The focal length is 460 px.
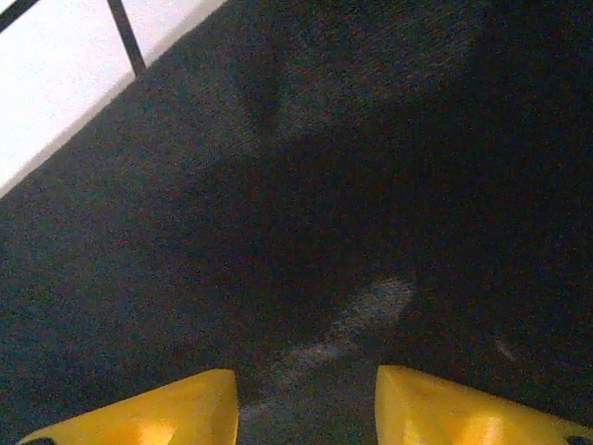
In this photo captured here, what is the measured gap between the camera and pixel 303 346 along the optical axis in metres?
0.103

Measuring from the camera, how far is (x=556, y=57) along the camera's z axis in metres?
0.071

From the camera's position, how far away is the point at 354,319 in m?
0.096

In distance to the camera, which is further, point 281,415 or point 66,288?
point 66,288

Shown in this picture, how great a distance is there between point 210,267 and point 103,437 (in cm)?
4.8

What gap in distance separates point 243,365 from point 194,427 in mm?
45

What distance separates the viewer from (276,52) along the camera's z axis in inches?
3.55

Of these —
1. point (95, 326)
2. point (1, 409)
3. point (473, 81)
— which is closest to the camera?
point (473, 81)

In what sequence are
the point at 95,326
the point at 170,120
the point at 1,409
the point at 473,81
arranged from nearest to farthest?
the point at 473,81
the point at 170,120
the point at 95,326
the point at 1,409

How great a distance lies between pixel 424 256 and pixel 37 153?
0.108 metres

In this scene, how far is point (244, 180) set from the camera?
0.327ft

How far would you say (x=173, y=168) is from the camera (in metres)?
0.107

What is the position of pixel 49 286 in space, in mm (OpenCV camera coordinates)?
(-74, 19, 136)

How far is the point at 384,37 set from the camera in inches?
3.20

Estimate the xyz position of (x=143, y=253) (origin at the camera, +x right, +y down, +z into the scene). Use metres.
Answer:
(-0.039, 0.008, 0.117)

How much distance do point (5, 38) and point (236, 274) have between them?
91mm

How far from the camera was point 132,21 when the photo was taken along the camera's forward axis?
10.4 cm

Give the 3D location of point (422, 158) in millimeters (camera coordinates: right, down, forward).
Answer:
(23, -12, 83)

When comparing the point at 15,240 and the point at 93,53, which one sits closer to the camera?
the point at 93,53

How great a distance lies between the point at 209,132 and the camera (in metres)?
0.101

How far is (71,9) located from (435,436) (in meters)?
0.120

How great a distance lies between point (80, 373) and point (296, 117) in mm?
106

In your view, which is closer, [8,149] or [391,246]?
[391,246]
